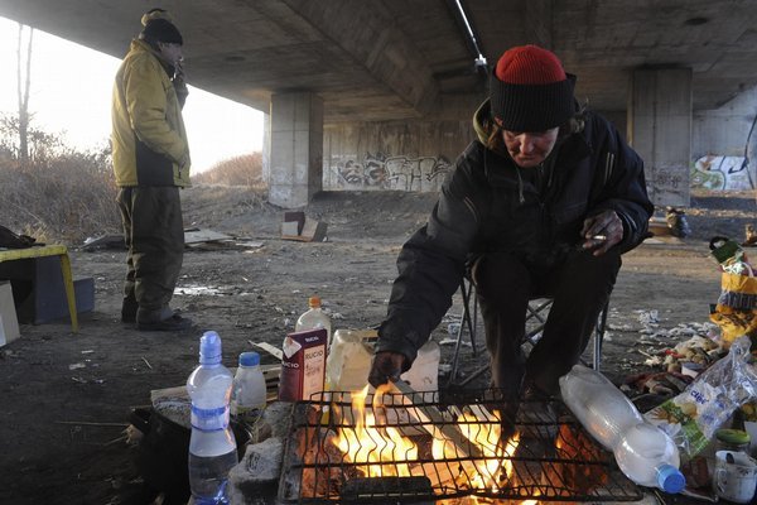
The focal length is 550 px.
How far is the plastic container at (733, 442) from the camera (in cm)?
206.1
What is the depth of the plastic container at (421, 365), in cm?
265.2
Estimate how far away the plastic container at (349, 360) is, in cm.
233.0
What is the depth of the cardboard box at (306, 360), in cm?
215.6
